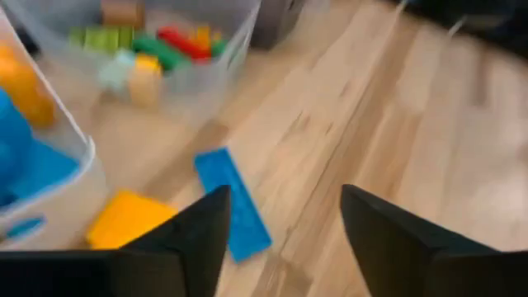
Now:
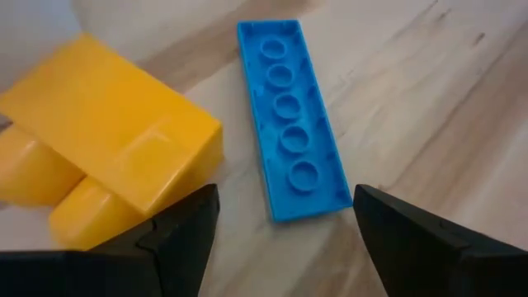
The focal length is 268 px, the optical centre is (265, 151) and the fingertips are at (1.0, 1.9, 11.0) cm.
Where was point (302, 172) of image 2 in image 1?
[244, 232]
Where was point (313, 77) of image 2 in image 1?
[240, 180]
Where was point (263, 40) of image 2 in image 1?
[210, 162]
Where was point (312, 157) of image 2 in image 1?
[248, 223]
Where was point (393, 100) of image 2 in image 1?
[288, 176]
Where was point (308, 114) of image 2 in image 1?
[241, 197]
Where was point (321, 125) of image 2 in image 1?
[249, 204]
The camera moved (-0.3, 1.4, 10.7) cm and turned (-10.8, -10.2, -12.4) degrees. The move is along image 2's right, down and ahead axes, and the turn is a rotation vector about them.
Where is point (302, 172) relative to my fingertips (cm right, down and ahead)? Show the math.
Same point in image 1: (244, 232)
Lens distortion: small, but the parallax is too slight for a reliable depth
Estimated depth: about 10.9 cm
Right of the camera = (x - centre x) * depth / focal length = (302 - 265) * 10.9 / 268 = 1.5 cm
Down from the camera = (y - centre y) * depth / focal length = (172 - 151) * 10.9 / 268 = 0.9 cm
From the fingertips = (right, down, depth) - fingertips = (1.5, 0.9, 10.9) - (1.0, 1.9, 11.0) = (0.5, -1.0, -0.1) cm
Between the fingers? maybe
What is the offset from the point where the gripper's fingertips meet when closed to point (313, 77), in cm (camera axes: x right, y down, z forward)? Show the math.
Same point in image 1: (240, 180)
Lens distortion: small
Without the rotation = (240, 180) rotated by (10.8, 10.2, 12.4) degrees = (287, 129)
Shift in y = 129 - 77 = 52 px
Pixels from centre = 129 - 151 = -22 px
Depth = (focal length * move down - pixels from centre * move ahead) / shift = (268 * 1.4 - (-22) * 10.7) / 52 = (375.2 - (-235.4)) / 52 = 610.6 / 52 = 11.7 cm
Right of the camera = (x - centre x) * depth / focal length = (313 - 265) * 11.7 / 268 = 2.1 cm
Down from the camera = (y - centre y) * depth / focal length = (77 - 151) * 11.7 / 268 = -3.2 cm
From the fingertips = (right, down, depth) - fingertips = (2.1, -3.2, 11.7) - (1.0, 1.9, 11.0) = (1.1, -5.1, 0.7) cm
Between the fingers? no
